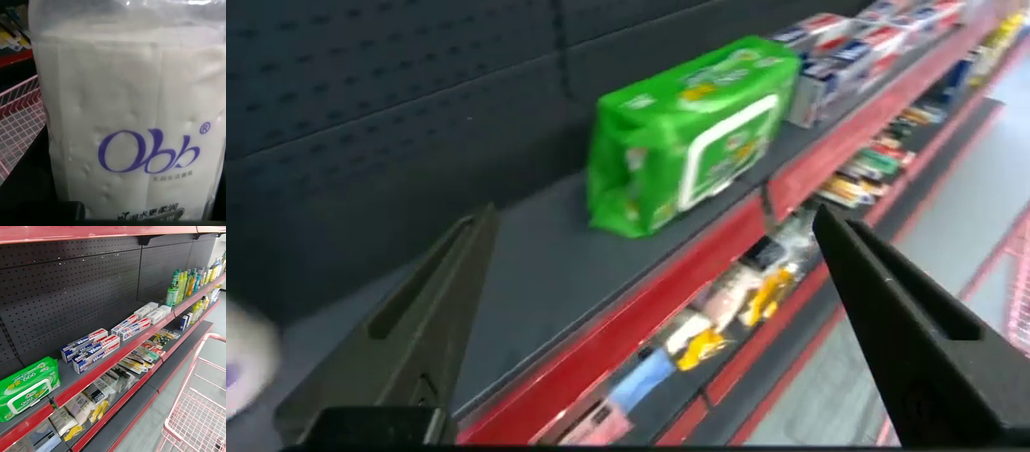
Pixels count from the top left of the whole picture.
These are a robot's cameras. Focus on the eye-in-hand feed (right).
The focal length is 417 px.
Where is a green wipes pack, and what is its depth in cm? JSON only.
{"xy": [691, 132], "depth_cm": 28.3}
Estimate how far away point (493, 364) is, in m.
0.266
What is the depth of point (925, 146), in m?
1.127
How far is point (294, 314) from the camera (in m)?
0.309
